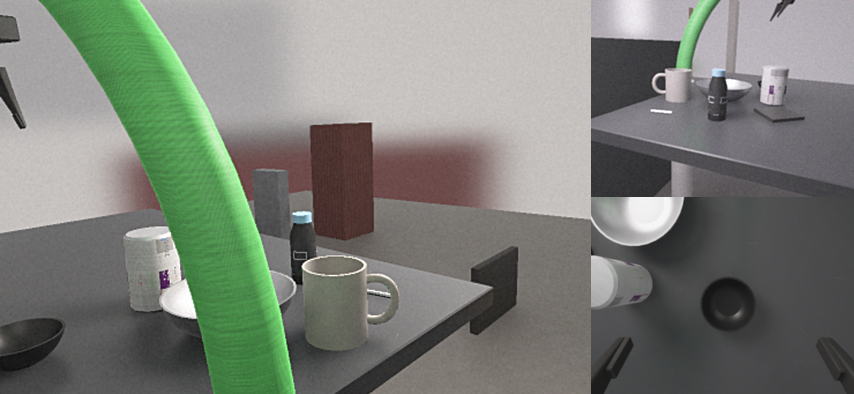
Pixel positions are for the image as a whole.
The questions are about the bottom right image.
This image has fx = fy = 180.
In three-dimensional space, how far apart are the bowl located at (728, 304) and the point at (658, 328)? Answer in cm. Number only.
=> 14.5
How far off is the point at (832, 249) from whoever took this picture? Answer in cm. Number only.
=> 32.4
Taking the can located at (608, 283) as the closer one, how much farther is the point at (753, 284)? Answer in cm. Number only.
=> 9.5
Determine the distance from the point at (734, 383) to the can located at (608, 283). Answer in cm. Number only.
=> 27.7
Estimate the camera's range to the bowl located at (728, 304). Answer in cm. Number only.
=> 33.8
